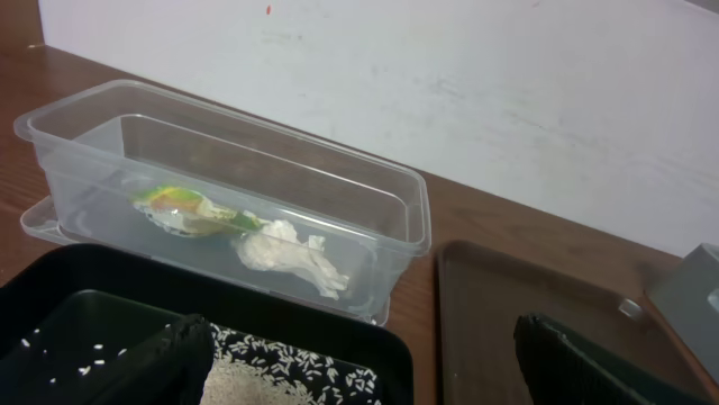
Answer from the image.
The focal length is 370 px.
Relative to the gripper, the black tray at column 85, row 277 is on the left.
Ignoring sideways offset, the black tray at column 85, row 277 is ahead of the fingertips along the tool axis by 0.144 m.
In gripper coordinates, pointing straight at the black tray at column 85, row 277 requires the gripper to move down.
